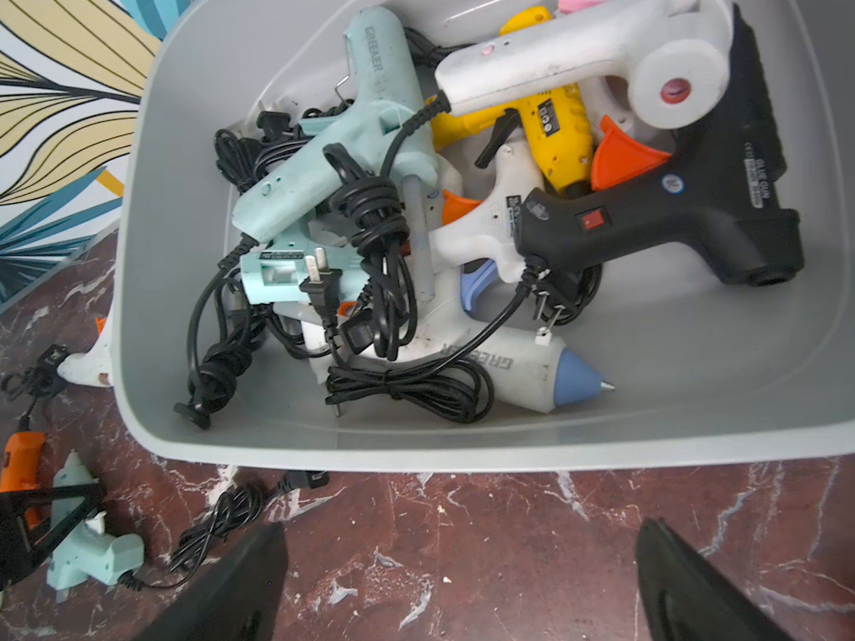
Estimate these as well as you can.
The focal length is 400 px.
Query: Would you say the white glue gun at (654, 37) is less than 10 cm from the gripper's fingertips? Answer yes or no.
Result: No
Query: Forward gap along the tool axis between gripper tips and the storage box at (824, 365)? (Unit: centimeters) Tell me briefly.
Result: Around 9.7 cm forward.
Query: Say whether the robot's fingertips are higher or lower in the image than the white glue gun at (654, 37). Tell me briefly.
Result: In the image, the robot's fingertips appear lower than the white glue gun at (654, 37).
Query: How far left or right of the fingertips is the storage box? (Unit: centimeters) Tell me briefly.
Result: About 17.1 cm to the right.
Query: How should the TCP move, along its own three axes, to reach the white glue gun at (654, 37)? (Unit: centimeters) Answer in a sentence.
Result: It's 8.5 cm to the right, 11.2 cm up and 14.7 cm forward.
